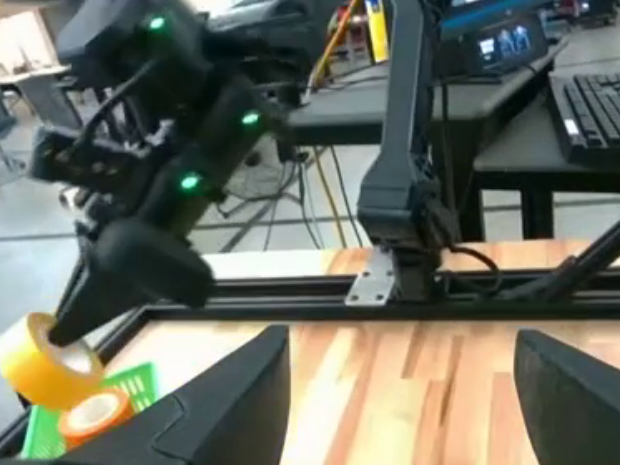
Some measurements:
| left/right shift for the roll @ <54, 374> (millimetres; use signs: + is right) | -204 |
| the roll @ <54, 374> up/down from approach axis (gripper frame) (millimetres; use signs: + is up) | -132 |
| fingers to the roll @ <54, 374> forward along the approach axis (millimetres) | 200 |
